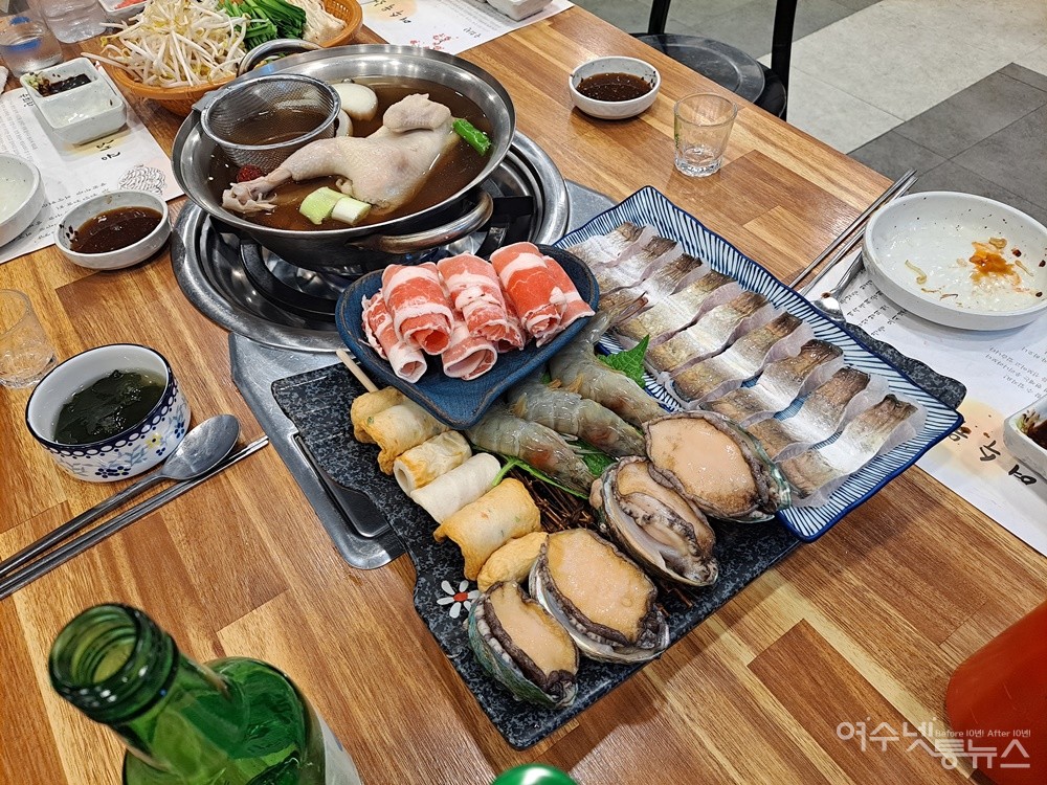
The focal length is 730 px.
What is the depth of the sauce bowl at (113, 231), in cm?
66.3
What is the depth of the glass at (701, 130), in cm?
71.9
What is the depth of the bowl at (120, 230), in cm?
66.3
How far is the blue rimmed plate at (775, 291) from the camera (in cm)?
53.9
